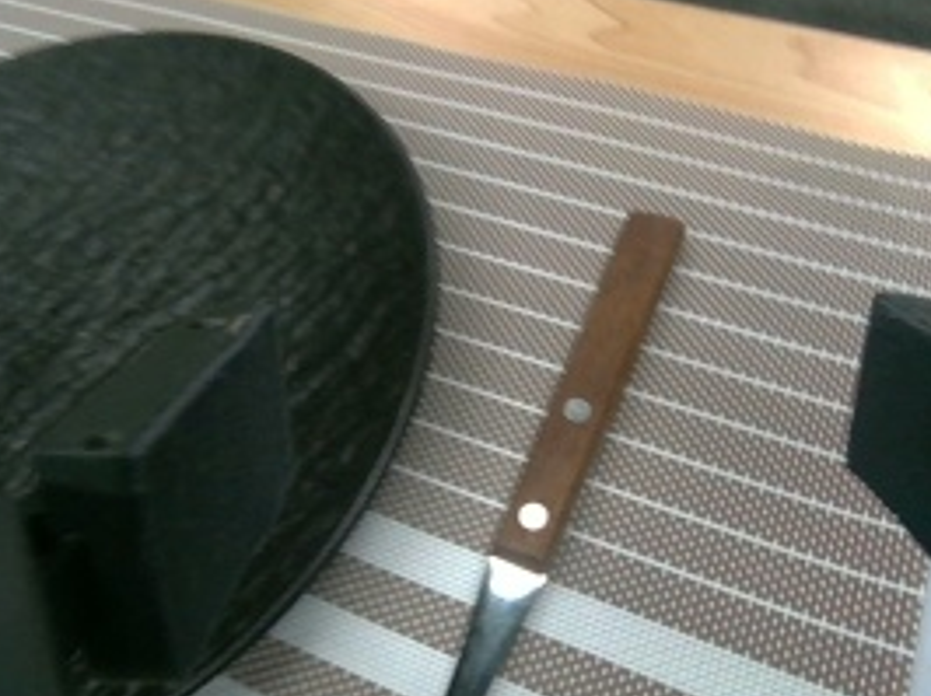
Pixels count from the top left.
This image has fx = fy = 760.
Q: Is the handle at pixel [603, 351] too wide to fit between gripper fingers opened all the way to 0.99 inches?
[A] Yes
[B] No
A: B
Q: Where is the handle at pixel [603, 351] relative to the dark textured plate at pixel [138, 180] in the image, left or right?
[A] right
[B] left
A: A
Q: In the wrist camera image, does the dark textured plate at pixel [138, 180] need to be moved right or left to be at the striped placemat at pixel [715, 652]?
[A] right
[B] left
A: A
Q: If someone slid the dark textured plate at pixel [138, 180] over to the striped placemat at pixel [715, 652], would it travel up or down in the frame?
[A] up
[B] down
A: B
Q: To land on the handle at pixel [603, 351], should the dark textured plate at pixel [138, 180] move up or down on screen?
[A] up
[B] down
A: B
